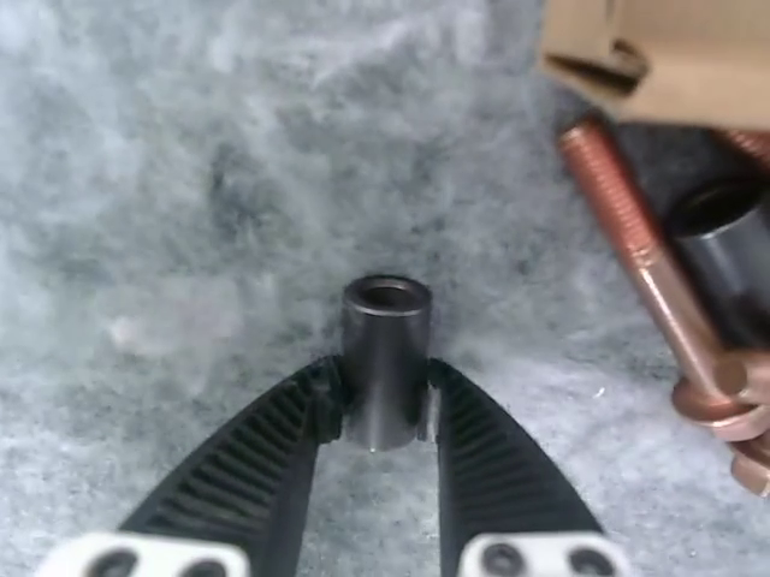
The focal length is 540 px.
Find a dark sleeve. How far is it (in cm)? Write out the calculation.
Location: (385, 356)
Edge pixels: (386, 274), (386, 450)
Apparent size = 450 - 274 = 176 px
True size: about 4.0 cm
Distance = focal length * true size / apparent size = 540 * 4.0 / 176 = 12.3 cm
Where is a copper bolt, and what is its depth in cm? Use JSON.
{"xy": [638, 271], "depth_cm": 11.0}
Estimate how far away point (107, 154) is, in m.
0.12
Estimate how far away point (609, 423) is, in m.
0.13
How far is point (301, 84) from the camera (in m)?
0.11
